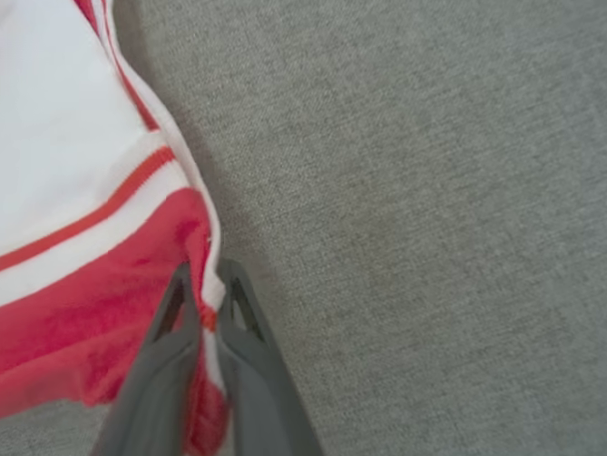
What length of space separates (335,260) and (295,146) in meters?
0.034

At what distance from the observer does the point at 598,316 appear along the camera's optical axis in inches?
4.56

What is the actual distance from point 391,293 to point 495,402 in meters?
0.036

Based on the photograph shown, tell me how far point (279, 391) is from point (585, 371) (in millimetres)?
83

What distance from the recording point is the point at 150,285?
127 mm

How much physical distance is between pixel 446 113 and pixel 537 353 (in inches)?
2.56

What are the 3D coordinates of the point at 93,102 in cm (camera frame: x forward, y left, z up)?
(13.8, 6.7, 4.1)

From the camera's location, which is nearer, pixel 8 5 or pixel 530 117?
pixel 530 117

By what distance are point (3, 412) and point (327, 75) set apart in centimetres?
15.0

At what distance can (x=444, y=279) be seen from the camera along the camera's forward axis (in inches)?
4.75

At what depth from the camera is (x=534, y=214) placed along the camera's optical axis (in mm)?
121

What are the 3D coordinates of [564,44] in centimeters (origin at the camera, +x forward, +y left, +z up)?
(12.9, -6.6, 4.7)

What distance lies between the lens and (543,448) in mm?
112

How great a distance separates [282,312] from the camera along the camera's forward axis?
0.403 ft

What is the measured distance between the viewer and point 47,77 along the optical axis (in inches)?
5.58

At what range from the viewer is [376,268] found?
0.123 meters

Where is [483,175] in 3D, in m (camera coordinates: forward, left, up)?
(0.125, -0.045, 0.013)

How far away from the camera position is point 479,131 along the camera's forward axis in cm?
12.7

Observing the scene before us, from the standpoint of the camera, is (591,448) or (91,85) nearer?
(591,448)

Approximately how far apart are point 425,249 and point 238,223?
2.00 inches

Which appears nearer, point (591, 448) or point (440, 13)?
point (591, 448)
